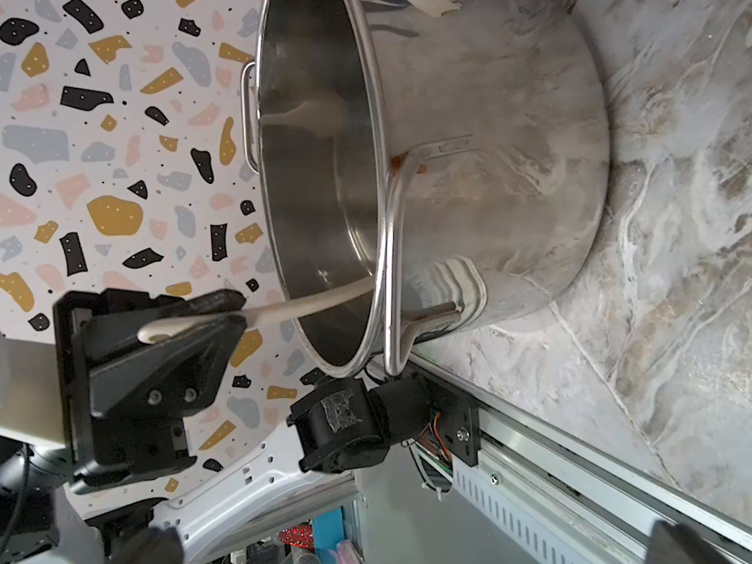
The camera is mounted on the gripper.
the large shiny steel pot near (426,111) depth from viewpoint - 23.9 cm.
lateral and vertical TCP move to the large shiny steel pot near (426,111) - Right by 0.2 cm, up by 4.3 cm.
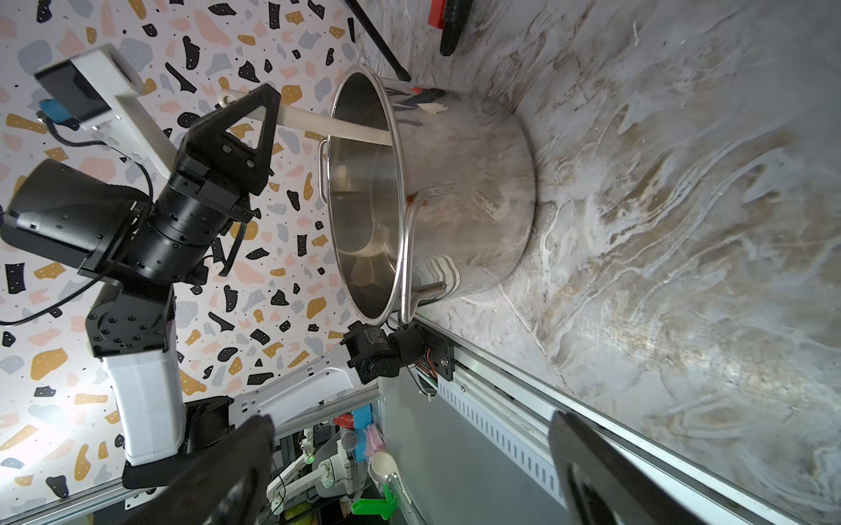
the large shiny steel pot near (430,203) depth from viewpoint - 24.3 cm.
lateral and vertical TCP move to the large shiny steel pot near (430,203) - Right by 1.1 cm, up by 1.9 cm.
